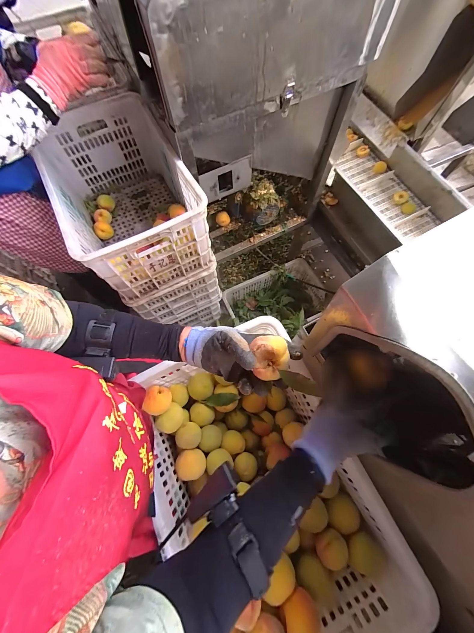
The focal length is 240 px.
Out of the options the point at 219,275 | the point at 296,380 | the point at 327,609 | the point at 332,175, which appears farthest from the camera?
the point at 219,275

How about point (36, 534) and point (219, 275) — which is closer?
point (36, 534)

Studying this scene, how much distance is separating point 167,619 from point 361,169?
1681mm

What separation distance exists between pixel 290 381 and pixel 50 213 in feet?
2.808

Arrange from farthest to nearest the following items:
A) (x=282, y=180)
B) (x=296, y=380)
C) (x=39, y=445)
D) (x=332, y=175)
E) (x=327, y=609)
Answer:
(x=282, y=180)
(x=332, y=175)
(x=327, y=609)
(x=296, y=380)
(x=39, y=445)

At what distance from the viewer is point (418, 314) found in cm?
19.5

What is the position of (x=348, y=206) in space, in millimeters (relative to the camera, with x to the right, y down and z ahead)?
(549, -542, 1171)

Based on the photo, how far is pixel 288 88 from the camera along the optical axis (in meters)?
0.612

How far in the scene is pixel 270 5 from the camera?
0.468 m

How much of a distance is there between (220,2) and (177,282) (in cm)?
62.7

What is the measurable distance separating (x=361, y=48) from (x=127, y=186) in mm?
851

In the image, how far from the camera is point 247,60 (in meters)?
0.523

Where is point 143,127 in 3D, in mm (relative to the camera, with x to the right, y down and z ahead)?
(-322, -653, 824)

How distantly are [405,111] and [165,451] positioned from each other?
5.677 ft

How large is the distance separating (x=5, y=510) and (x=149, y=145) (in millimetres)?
1060

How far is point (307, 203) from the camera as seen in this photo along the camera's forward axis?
3.968 ft

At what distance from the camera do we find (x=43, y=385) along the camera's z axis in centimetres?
19.2

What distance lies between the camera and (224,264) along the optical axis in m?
1.678

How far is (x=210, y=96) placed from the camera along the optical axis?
22.06 inches

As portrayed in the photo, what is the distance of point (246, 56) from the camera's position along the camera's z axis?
51.6cm

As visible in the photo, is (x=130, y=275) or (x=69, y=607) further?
(x=130, y=275)

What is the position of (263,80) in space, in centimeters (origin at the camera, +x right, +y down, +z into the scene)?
(6.5, -57.1, 57.8)

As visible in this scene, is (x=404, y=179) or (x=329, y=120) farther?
(x=404, y=179)
